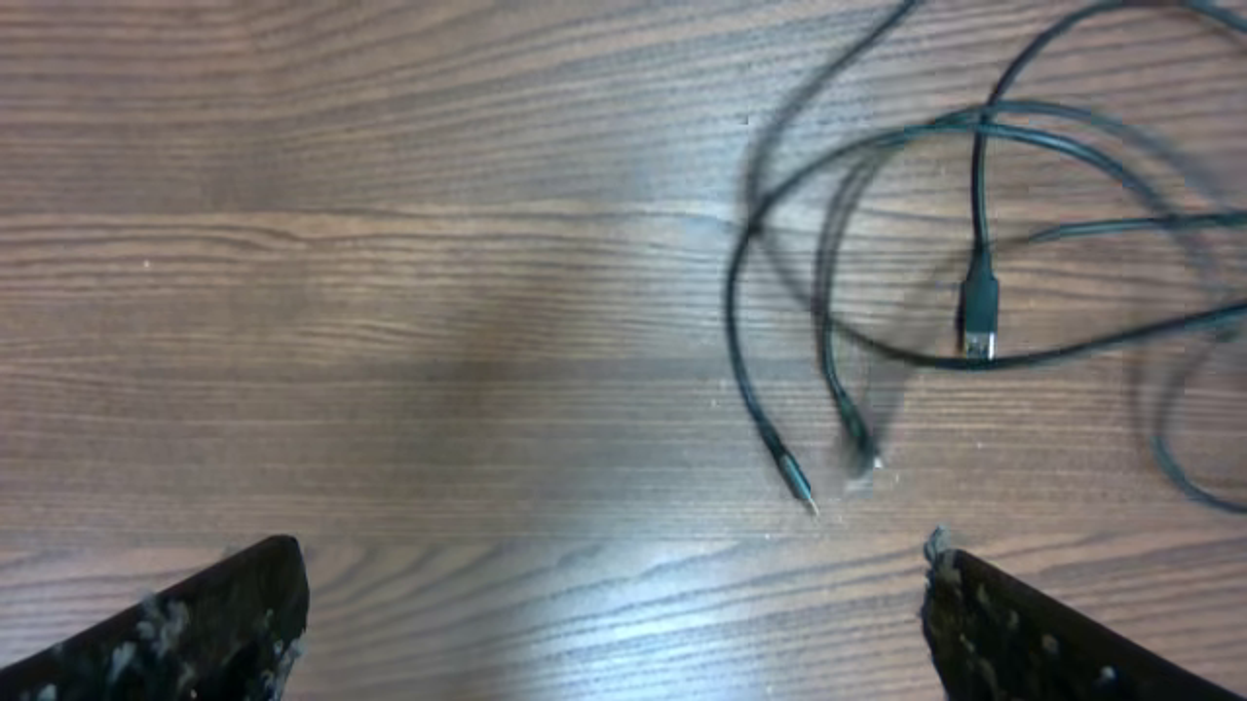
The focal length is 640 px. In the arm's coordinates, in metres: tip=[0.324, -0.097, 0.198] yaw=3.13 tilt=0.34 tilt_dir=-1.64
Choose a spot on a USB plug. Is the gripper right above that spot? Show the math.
USB plug: pixel (979, 322)
Going straight down, the gripper lands at: (615, 372)
Error right in the image: about 0.169 m
Error up in the image: about 0.026 m
Image right, in the arm's axes = (cos(yaw), sin(yaw)) = (cos(3.13), sin(3.13)) = (-1.000, 0.012)
Image up, in the arm's axes = (-sin(yaw), cos(yaw)) = (-0.012, -1.000)
Move = error right * image right + error up * image up = 0.169 * (-1.000, 0.012) + 0.026 * (-0.012, -1.000) = (-0.169, -0.024) m
Target = tip + move = (0.324, -0.097) + (-0.169, -0.024) = (0.155, -0.121) m
Length of the move = sqrt((-0.169)^2 + (-0.024)^2) = 0.171 m
Lined up (within 0.02 m)? 0.171 >= 0.02, so no
